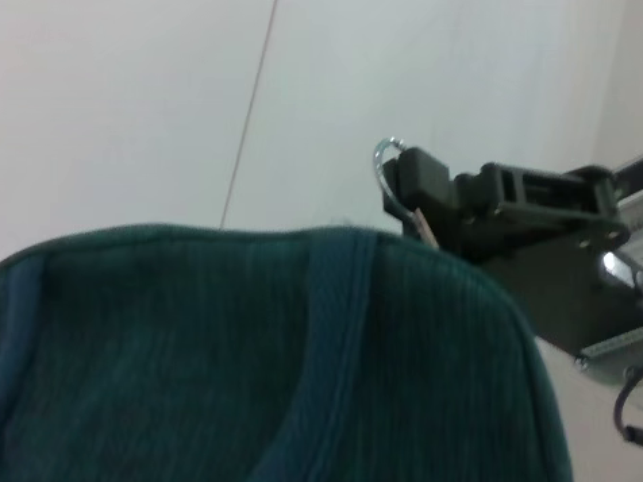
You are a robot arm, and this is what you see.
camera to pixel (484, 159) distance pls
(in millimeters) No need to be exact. 1039 mm.
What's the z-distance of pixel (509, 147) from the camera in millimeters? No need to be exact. 1099 mm.
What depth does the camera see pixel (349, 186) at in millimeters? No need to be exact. 792 mm.
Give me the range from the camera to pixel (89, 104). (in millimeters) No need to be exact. 521 mm.
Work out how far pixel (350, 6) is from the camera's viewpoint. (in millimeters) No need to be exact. 735 mm.
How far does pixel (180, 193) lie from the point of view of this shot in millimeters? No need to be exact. 604 mm.
